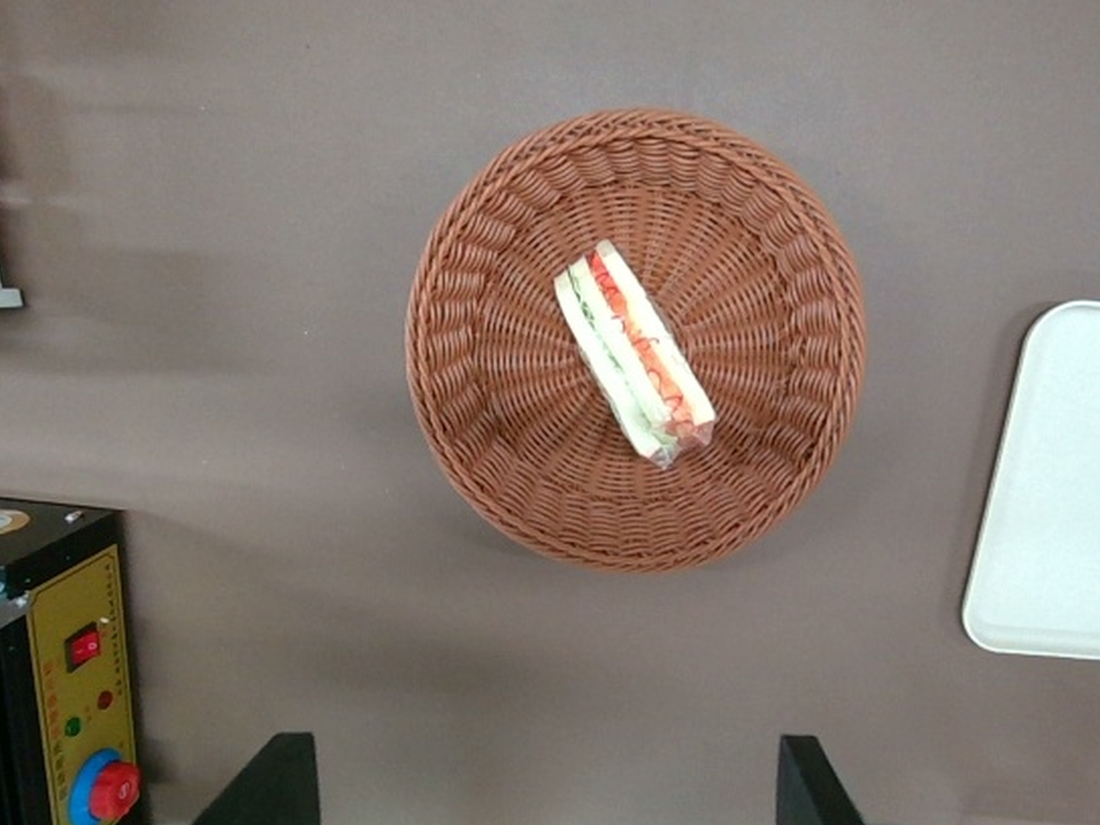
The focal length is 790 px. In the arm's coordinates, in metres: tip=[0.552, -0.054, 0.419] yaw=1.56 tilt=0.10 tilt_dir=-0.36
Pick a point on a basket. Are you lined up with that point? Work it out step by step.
Basket: pixel (739, 253)
Spot straight below the gripper: (611, 420)
Gap right in the picture ≈ 0.087 m
Gap up in the picture ≈ 0.112 m
Picture right, in the arm's axes = (cos(yaw), sin(yaw)) = (cos(1.56), sin(1.56)) = (0.011, 1.000)
Picture up, in the arm's axes = (-sin(yaw), cos(yaw)) = (-1.000, 0.011)
Move = gap right · picture right + gap up · picture up = 0.087 · (0.011, 1.000) + 0.112 · (-1.000, 0.011) = (-0.111, 0.088) m
Target = tip + move = (0.552, -0.054) + (-0.111, 0.088) = (0.441, 0.034) m
Length of the move = √((-0.111)² + 0.088²) = 0.142 m
Lined up (within 0.02 m)? 0.142 ≥ 0.02, so no
